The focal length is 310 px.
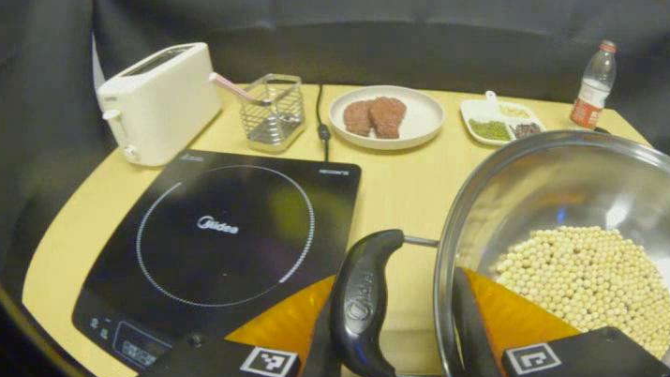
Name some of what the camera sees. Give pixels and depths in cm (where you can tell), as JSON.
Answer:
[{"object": "shiny steel pot", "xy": [593, 254], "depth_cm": 18.6}, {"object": "light wooden table", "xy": [406, 188], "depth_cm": 41.0}, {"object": "black glass induction cooktop", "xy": [223, 244]}, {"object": "black curved handle", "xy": [364, 305], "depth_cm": 10.7}]

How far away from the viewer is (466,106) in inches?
21.63

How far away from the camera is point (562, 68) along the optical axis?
49.3 centimetres

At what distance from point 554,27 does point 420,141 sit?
1.475 feet

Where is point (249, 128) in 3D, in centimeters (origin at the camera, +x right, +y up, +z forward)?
(-15.4, 11.5, 50.8)

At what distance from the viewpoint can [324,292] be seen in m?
0.133

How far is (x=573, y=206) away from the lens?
215 mm

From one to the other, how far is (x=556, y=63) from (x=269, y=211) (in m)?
0.688

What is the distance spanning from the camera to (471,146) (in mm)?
464

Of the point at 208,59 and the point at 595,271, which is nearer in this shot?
the point at 595,271

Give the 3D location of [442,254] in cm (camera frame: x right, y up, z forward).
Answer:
(5.1, -3.8, 13.6)

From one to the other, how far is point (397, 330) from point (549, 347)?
8.69 inches

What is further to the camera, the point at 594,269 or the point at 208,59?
the point at 208,59

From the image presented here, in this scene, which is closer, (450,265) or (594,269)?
(450,265)

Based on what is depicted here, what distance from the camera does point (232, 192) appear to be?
35.5 cm

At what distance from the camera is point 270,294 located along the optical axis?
248 millimetres

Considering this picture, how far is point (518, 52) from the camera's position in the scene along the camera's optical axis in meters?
0.502

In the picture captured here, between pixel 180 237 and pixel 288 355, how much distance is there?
272 millimetres
